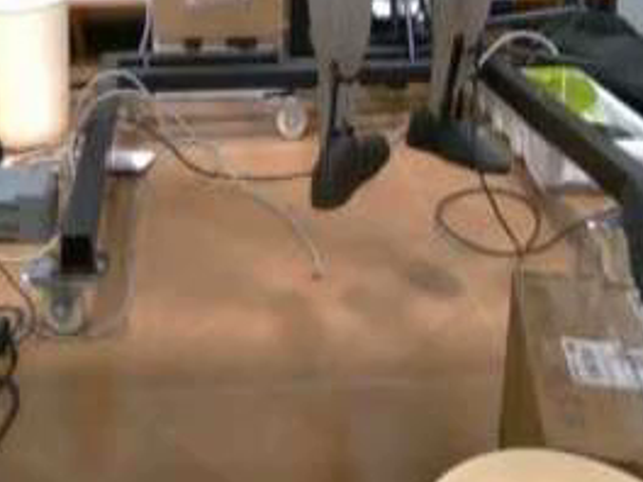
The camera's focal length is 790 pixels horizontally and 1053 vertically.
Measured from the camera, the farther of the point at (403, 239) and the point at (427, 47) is the point at (427, 47).
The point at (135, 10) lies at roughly 2.28 m from the camera.
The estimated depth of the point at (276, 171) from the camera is 1.81 m.
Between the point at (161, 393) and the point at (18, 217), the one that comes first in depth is the point at (161, 393).
